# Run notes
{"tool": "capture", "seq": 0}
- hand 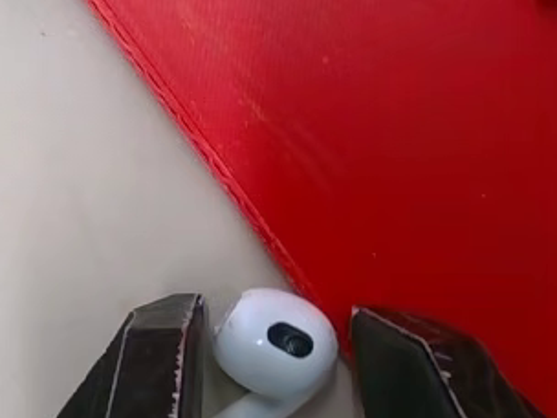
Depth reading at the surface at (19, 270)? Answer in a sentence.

The picture puts the surface at (19, 270) at a depth of 10.2 cm.

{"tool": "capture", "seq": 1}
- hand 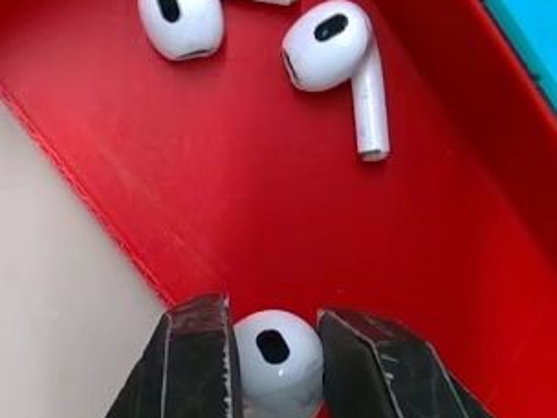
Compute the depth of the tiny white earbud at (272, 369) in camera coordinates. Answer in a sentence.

The tiny white earbud at (272, 369) is at a depth of 9.4 cm.

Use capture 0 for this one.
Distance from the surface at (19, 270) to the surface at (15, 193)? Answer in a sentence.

The estimated distance from the surface at (19, 270) to the surface at (15, 193) is 1.1 cm.

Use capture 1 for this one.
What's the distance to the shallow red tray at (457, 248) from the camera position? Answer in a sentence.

From the lens, the shallow red tray at (457, 248) is about 15.1 cm away.

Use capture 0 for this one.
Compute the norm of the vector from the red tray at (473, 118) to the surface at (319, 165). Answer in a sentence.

The Euclidean distance from the red tray at (473, 118) to the surface at (319, 165) measures 2.3 cm.

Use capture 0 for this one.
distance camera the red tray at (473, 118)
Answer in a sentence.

The camera sees the red tray at (473, 118) at a depth of 10.6 cm.

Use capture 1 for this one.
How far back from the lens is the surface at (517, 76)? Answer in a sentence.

Along the camera's viewing axis, the surface at (517, 76) is 12.3 cm out.

